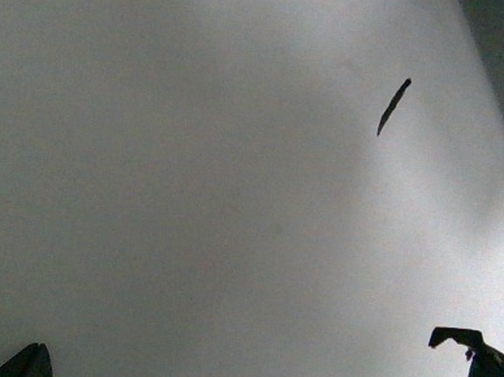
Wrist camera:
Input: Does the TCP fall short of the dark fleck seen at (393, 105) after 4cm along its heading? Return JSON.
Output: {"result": true}
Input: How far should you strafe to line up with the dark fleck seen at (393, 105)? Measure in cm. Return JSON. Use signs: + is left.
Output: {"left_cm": -5.3}
